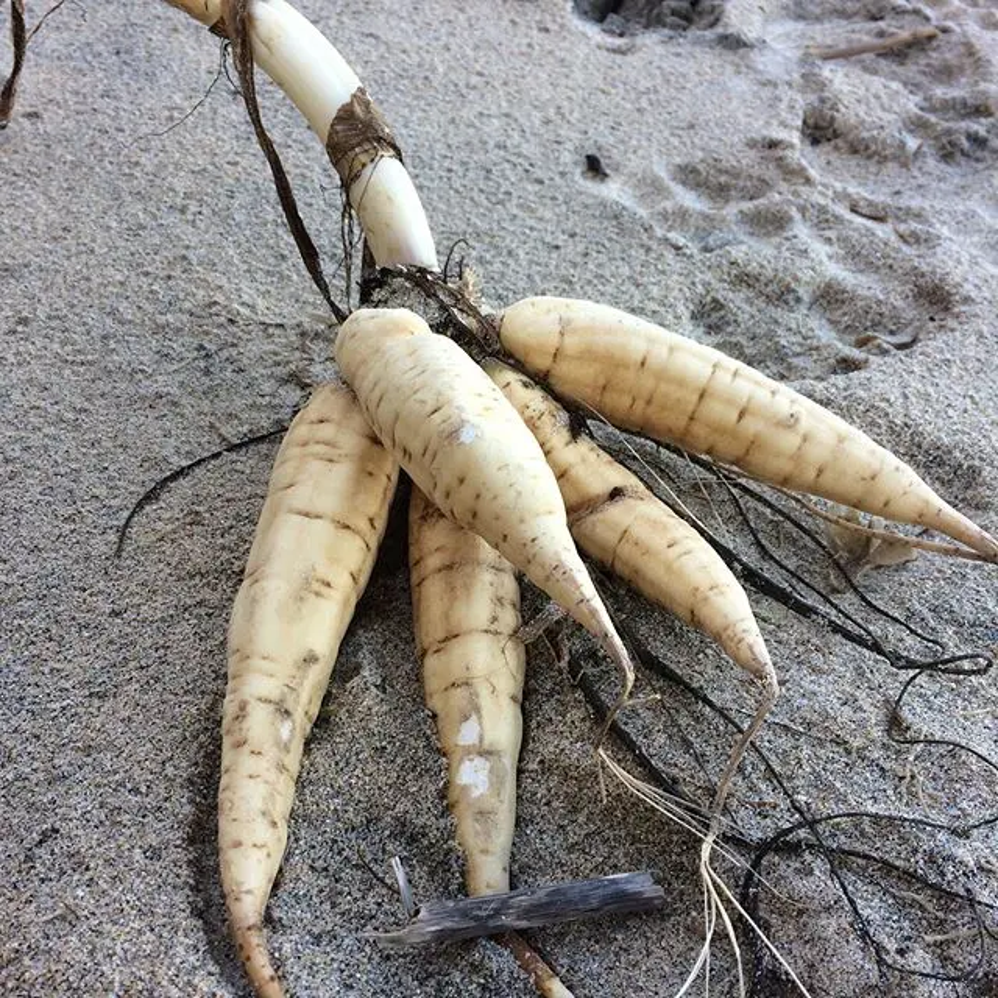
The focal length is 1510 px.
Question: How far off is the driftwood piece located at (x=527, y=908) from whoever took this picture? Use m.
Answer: 0.287 m, roughly.

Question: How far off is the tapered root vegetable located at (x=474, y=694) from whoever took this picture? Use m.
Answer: 0.313 m, roughly.

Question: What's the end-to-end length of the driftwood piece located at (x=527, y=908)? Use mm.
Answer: Best guess, 56 mm.

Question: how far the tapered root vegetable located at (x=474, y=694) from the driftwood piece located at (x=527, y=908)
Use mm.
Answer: Close to 46 mm.

